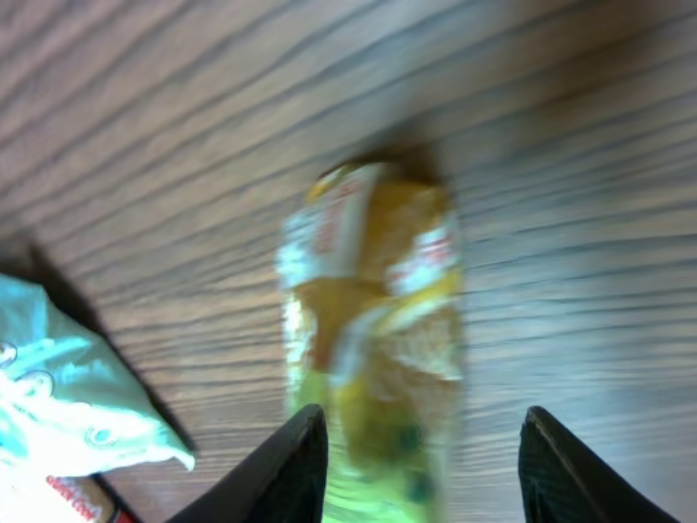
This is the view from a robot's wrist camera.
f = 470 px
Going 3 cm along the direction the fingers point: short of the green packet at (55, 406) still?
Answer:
Yes
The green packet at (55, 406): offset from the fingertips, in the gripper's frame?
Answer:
Left: 13.5 cm; down: 5.0 cm; forward: 6.1 cm
